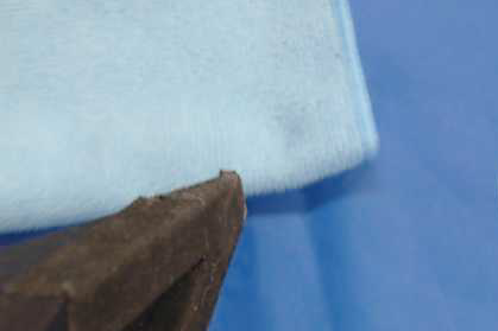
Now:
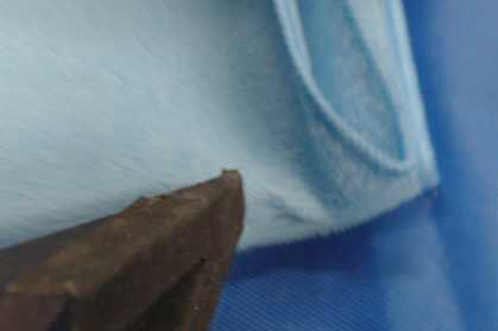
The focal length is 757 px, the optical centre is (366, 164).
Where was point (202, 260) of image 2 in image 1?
on the gripper
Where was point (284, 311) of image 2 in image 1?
hidden
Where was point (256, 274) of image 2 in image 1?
hidden
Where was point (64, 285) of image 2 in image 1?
on the gripper
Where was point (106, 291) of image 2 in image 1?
on the gripper
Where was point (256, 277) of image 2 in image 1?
hidden
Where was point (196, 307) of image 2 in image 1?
on the gripper
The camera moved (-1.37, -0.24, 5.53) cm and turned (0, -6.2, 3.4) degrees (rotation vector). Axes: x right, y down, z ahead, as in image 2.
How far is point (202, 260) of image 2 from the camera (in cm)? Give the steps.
Same point in image 1: it moves with the camera, so can't triangulate
Depth ~ 14.2 cm
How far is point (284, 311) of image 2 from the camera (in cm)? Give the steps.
Same point in image 1: hidden, so can't triangulate
Depth ~ 21.3 cm
